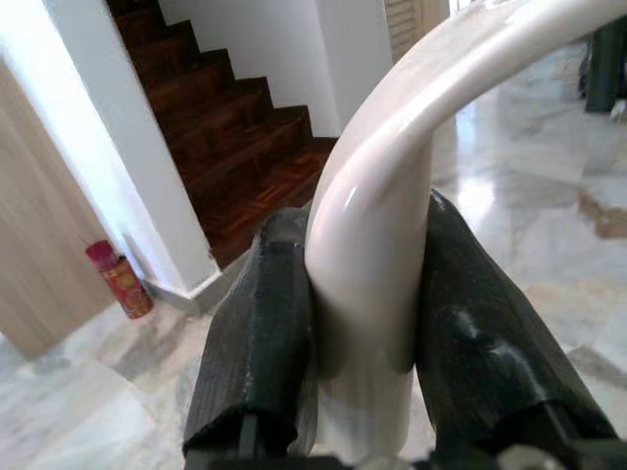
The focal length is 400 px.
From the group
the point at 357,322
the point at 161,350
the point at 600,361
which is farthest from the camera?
the point at 161,350

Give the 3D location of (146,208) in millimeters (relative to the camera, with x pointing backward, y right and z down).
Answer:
(-1095, -464, -58)

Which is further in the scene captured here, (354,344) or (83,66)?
(83,66)

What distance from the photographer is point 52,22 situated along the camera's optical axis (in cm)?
87.4

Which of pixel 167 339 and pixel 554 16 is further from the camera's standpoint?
pixel 167 339

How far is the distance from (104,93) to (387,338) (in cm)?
109.6

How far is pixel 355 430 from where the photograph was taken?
0.273ft

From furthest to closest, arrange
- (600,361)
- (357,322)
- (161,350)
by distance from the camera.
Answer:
(161,350)
(600,361)
(357,322)

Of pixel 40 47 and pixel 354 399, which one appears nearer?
pixel 354 399

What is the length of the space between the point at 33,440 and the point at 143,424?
0.985 ft

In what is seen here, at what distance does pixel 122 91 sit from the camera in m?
0.99

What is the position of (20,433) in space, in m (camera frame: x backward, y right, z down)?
(-1.044, -0.773, 0.538)

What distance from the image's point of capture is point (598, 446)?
0.08 metres

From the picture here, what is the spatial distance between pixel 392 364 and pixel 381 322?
0.040 feet

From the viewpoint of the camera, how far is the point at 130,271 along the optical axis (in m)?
1.30

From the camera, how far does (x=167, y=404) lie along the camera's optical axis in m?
1.01

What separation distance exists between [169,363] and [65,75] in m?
0.80

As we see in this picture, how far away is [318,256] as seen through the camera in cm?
6.3

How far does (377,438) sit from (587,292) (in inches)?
44.97

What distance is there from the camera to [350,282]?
62 mm

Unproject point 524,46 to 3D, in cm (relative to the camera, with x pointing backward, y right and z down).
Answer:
(-8.3, 4.4, -3.8)

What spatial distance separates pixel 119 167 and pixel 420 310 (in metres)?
1.13

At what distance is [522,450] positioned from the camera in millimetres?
83
